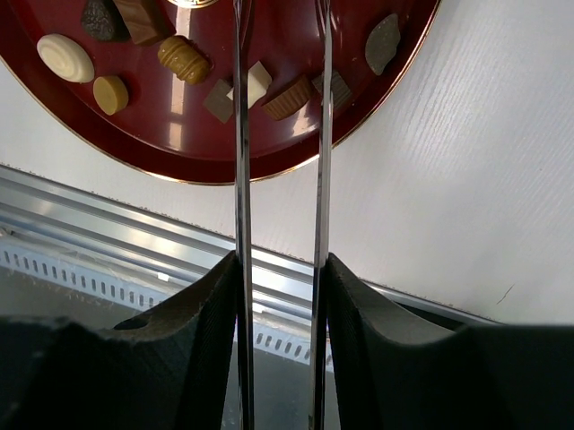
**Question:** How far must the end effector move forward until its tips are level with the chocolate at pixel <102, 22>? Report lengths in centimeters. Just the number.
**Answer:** 15.6

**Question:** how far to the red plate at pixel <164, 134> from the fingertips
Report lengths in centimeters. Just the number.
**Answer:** 17.4

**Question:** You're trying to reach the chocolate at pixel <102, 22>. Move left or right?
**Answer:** left

